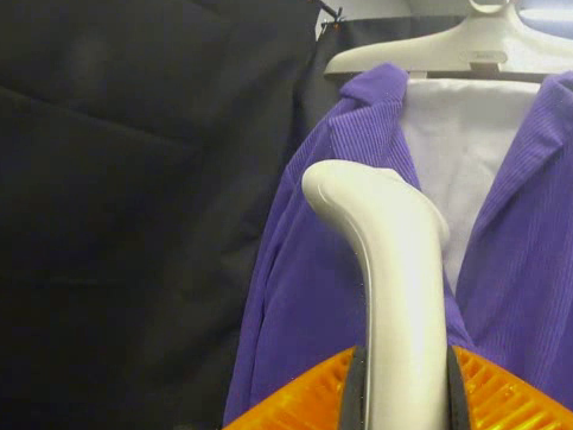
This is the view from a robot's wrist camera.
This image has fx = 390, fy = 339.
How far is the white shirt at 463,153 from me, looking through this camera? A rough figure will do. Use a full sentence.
Seen from the camera, the white shirt at 463,153 lies at a depth of 28 cm.
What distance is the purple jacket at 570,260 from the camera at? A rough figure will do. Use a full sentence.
In camera coordinates, the purple jacket at 570,260 has a depth of 21 cm.
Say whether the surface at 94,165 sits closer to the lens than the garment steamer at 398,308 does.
Nope.
